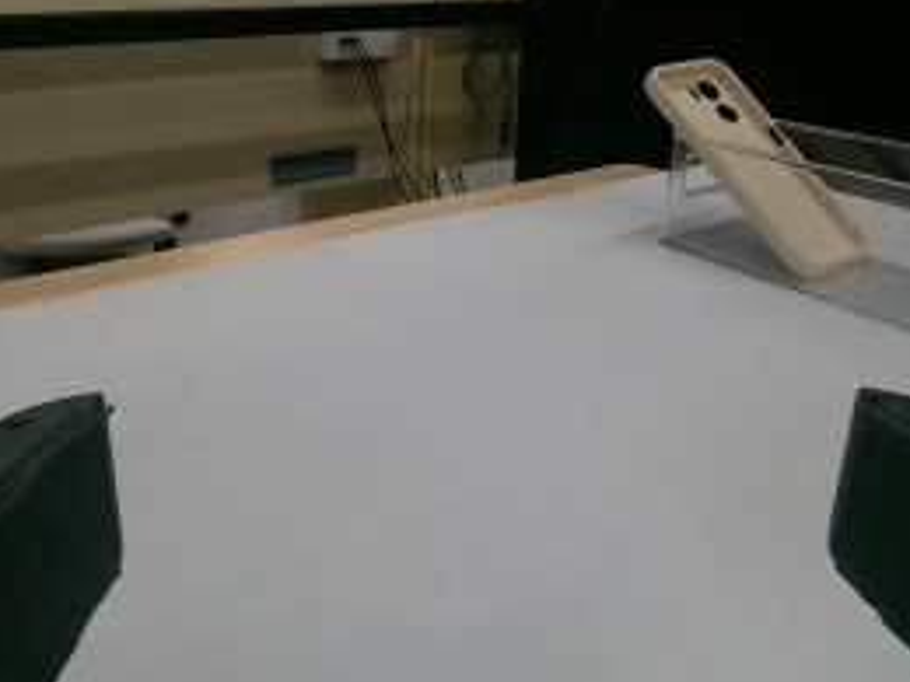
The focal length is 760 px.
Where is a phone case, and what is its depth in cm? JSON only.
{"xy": [708, 106], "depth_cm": 50.5}
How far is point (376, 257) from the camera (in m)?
0.488
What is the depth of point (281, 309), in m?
0.414
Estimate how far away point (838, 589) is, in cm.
23.2
